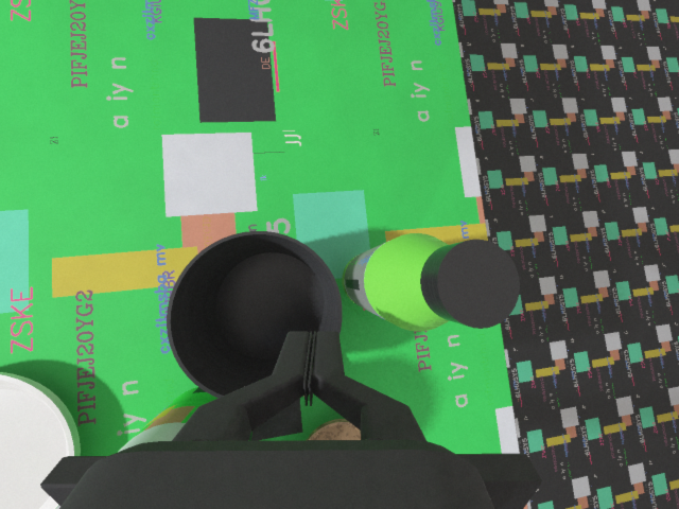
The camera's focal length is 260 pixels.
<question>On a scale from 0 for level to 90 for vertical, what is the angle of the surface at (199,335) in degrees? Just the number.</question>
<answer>84</answer>
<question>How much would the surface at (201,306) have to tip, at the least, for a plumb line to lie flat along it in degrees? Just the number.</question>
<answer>6</answer>
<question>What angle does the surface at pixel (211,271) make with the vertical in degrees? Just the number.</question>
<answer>6</answer>
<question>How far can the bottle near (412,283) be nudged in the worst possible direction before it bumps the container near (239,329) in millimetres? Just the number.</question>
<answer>11</answer>
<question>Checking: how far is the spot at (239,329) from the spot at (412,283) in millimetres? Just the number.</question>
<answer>168</answer>
